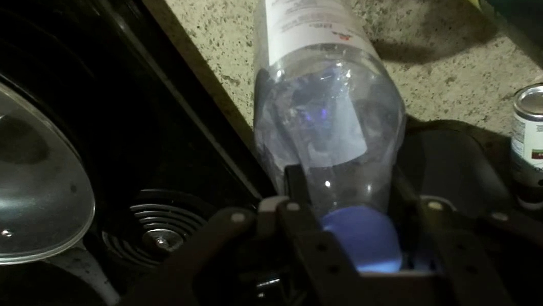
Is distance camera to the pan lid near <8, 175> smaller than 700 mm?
yes

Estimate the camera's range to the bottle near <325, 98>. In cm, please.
It's 16.8 cm away.

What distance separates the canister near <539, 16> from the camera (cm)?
I'd estimate 18.8 cm.

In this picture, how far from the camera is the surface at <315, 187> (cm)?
Somewhere near 15.6 cm.

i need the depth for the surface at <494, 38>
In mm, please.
About 381 mm from the camera.

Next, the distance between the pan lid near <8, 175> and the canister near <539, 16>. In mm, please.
Close to 459 mm.

